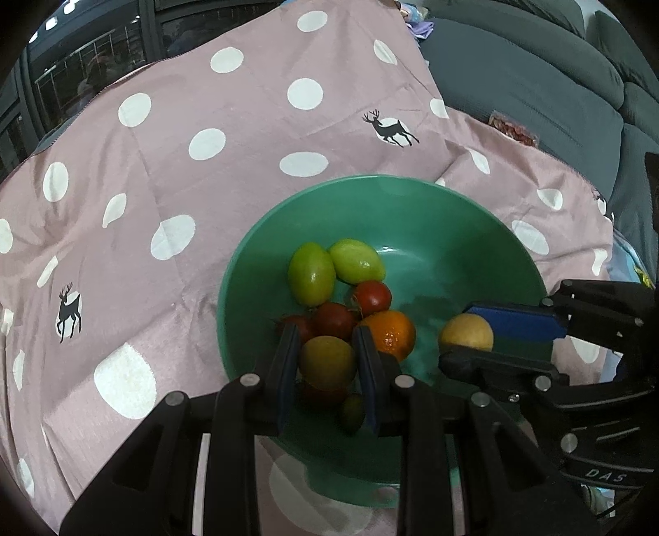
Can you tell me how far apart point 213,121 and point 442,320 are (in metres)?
0.466

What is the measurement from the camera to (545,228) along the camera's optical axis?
29.4 cm

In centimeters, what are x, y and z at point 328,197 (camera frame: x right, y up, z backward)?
(-0.1, 5.7, -19.5)

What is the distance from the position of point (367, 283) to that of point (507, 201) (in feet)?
1.037

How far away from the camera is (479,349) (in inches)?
3.55

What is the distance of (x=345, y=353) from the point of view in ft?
0.352

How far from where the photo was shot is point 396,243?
0.231m

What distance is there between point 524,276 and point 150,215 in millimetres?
430

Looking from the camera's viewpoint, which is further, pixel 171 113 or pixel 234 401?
pixel 171 113

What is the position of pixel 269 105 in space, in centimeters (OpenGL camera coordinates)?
(-11.2, 30.3, -38.7)

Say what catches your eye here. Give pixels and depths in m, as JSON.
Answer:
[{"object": "green bowl", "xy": [466, 231], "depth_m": 0.189}, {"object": "orange", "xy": [391, 332], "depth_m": 0.157}, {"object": "pink cloth", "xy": [231, 124], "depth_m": 0.373}, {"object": "small dark green fruit", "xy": [352, 412], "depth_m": 0.145}, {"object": "yellow-green fruit", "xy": [328, 361], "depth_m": 0.103}]

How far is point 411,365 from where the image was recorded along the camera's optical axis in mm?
179

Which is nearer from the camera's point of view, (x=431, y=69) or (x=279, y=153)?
(x=279, y=153)

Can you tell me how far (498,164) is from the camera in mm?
415

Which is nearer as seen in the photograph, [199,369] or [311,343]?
[311,343]

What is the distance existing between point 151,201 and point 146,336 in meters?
0.240

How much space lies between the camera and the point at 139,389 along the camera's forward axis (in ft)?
0.499

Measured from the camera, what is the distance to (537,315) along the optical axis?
3.60 inches
